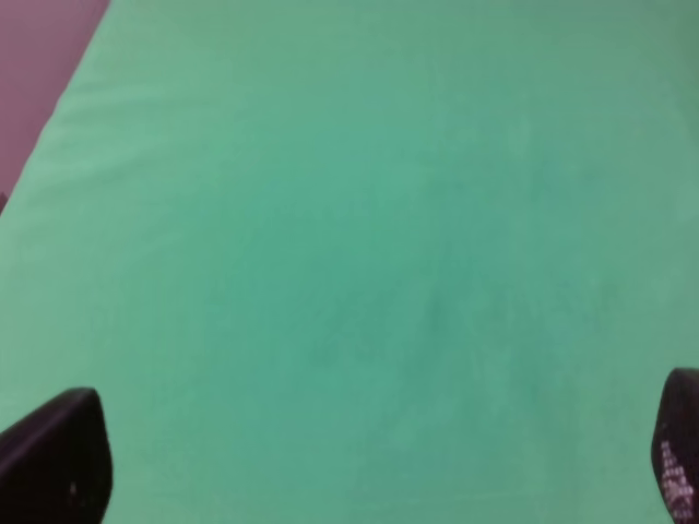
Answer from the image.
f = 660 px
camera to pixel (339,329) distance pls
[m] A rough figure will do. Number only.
0.38
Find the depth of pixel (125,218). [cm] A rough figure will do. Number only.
41
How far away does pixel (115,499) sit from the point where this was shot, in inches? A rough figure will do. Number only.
13
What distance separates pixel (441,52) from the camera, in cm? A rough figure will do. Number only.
50
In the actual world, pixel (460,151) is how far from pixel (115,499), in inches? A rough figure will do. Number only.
12
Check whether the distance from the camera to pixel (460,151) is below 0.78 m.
Yep.
